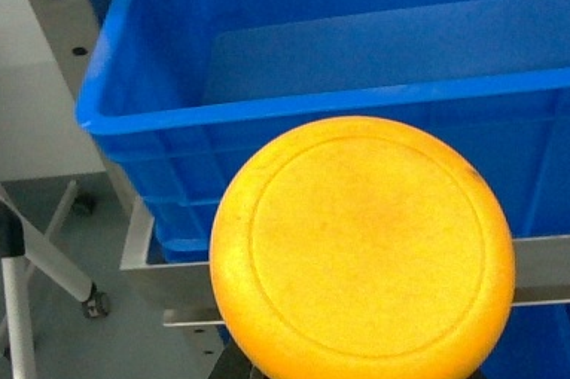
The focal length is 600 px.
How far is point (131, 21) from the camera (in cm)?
43.3
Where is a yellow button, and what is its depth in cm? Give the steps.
Pixel: (363, 251)
Endpoints: (210, 264), (512, 264)
Span in the image = 512 − 210 = 302 px
Physical span ≈ 3.7 cm
Depth = focal length × physical span / span in the image = 600 × 3.7 / 302 = 7.4 cm
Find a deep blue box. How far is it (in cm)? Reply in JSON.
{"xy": [551, 366], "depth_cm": 79.9}
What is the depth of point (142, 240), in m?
0.481
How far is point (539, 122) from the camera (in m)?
0.330
